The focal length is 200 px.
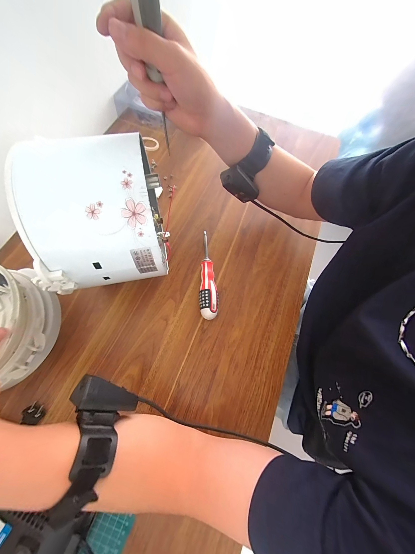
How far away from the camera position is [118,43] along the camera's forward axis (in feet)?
0.652

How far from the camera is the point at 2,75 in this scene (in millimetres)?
402

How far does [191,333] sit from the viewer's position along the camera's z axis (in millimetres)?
367

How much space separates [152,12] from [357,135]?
126.4 centimetres

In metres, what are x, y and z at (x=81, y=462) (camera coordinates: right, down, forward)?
(-0.112, 0.165, 0.176)

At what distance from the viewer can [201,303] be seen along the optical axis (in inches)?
14.09

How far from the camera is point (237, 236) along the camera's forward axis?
17.38 inches

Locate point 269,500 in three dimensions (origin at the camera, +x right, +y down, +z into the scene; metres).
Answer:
(0.059, 0.212, 0.189)

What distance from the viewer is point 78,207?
215 millimetres

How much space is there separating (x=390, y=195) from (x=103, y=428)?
0.404 meters

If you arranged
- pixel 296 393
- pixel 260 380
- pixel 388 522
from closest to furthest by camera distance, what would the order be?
1. pixel 388 522
2. pixel 260 380
3. pixel 296 393

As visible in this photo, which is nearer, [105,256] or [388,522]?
[388,522]

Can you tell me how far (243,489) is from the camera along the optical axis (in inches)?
7.83

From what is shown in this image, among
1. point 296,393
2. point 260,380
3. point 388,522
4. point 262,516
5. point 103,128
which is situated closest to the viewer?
point 388,522

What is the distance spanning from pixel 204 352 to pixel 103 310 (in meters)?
0.207

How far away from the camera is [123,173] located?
0.222m

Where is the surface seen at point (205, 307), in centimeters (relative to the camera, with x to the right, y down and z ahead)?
(-0.4, 5.3, 35.2)

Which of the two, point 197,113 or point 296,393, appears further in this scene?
point 296,393

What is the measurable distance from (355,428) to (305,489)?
76 millimetres

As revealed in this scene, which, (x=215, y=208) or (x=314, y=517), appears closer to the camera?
(x=314, y=517)

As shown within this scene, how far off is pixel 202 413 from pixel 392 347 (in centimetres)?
27.7

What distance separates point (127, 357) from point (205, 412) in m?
0.161

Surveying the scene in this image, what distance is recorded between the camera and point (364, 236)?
9.86 inches
